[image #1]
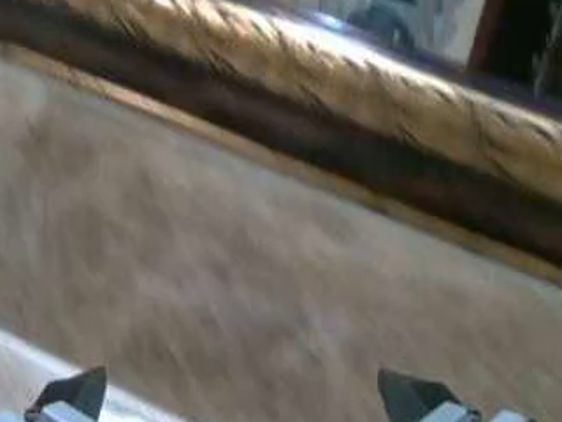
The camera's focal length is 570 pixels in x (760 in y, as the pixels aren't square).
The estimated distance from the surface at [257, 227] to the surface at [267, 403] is 0.074 m.
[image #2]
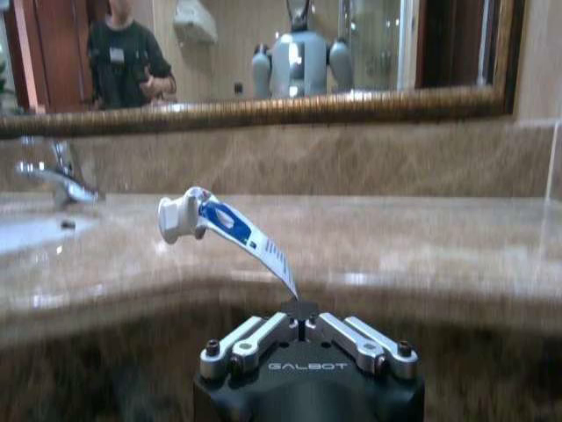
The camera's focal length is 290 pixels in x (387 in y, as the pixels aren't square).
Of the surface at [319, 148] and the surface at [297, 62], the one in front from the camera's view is the surface at [319, 148].
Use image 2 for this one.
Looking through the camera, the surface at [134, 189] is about 0.803 m away.
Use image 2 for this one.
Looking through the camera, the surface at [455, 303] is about 0.288 m away.
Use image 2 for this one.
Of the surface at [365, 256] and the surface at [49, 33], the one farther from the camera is the surface at [49, 33].
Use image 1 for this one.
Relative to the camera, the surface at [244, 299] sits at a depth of 0.288 m.
